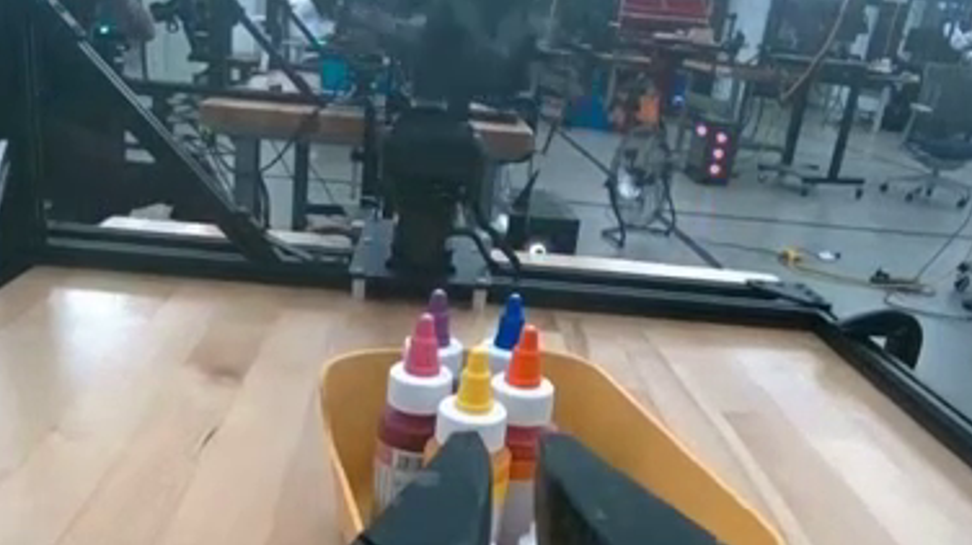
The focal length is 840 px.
How far off is the white cap near column 526, row 401 from whoever took this picture? Use cm. Use a full sentence.
In this image, the depth of the white cap near column 526, row 401 is roughly 33.8 centimeters.
In order to align with the white cap near column 526, row 401, should the arm translate left or right? Use a full sentence.
Compared with the jaws, the white cap near column 526, row 401 is off to the right.
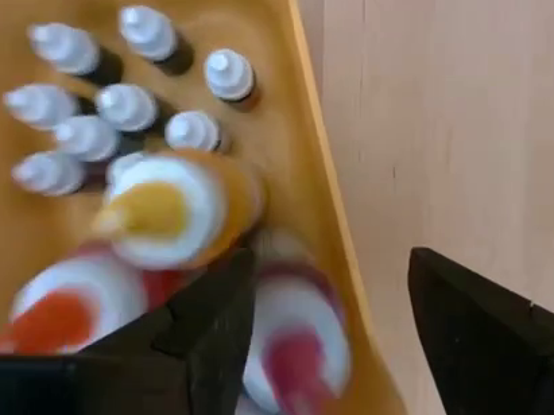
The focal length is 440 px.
How far off is the yellow-capped bottle from whoever took this picture? Use cm. Use a full sentence.
In this image, the depth of the yellow-capped bottle is roughly 11.0 centimeters.
In order to align with the yellow-capped bottle, should the arm translate left or right? Use a full sentence.
Compared with the jaws, the yellow-capped bottle is off to the left.
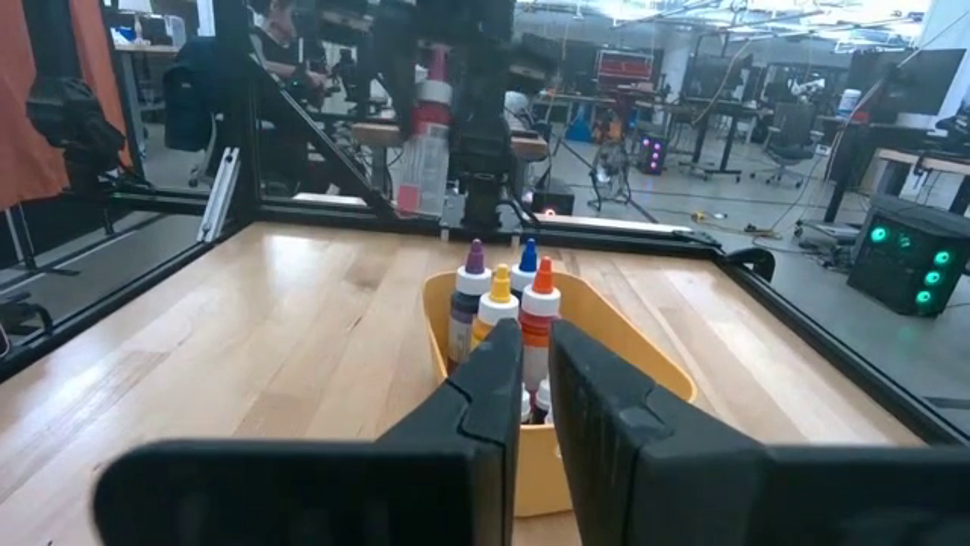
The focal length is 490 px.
How far off is the white cap near column 473, row 285 from whoever took this picture? Use cm. Use a full sentence.
In this image, the depth of the white cap near column 473, row 285 is roughly 36.3 centimeters.
In order to align with the white cap near column 473, row 285, should the arm translate left or right? Use a full sentence.
Compared with the jaws, the white cap near column 473, row 285 is off to the left.
